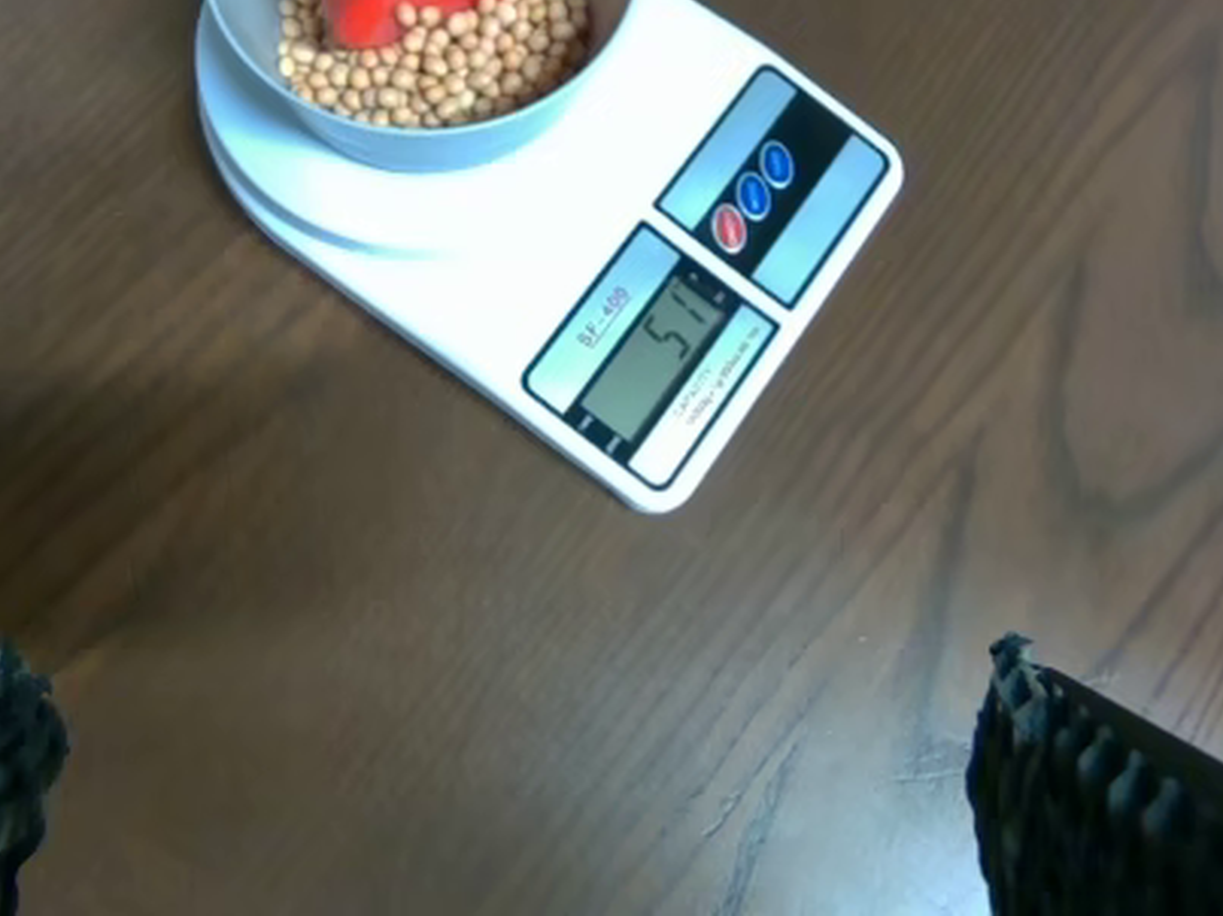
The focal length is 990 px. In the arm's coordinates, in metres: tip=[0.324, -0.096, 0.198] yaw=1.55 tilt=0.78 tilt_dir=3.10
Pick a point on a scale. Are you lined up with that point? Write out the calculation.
Scale: at (608, 268)
Spot straight below the gripper: (497, 705)
Error right in the image ≈ 0.032 m
Error up in the image ≈ 0.131 m
Image right, in the arm's axes = (cos(yaw), sin(yaw)) = (cos(1.55), sin(1.55)) = (0.021, 1.000)
Image up, in the arm's axes = (-sin(yaw), cos(yaw)) = (-1.000, 0.021)
Move = error right * image right + error up * image up = 0.032 * (0.021, 1.000) + 0.131 * (-1.000, 0.021) = (-0.130, 0.035) m
Goal = tip + move = (0.324, -0.096) + (-0.130, 0.035) = (0.194, -0.061) m
Length of the move = sqrt((-0.130)^2 + 0.035^2) = 0.135 m
Lined up (within 0.02 m)? 0.135 >= 0.02, so no
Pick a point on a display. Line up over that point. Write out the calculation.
Display: at (669, 341)
Spot straight below the gripper: (497, 705)
Error right in the image ≈ 0.052 m
Error up in the image ≈ 0.109 m
Image right, in the arm's axes = (cos(yaw), sin(yaw)) = (cos(1.55), sin(1.55)) = (0.021, 1.000)
Image up, in the arm's axes = (-sin(yaw), cos(yaw)) = (-1.000, 0.021)
Move = error right * image right + error up * image up = 0.052 * (0.021, 1.000) + 0.109 * (-1.000, 0.021) = (-0.108, 0.054) m
Goal = tip + move = (0.324, -0.096) + (-0.108, 0.054) = (0.216, -0.042) m
Length of the move = sqrt((-0.108)^2 + 0.054^2) = 0.121 m
Lined up to begin with (within 0.02 m)? 0.121 >= 0.02, so no
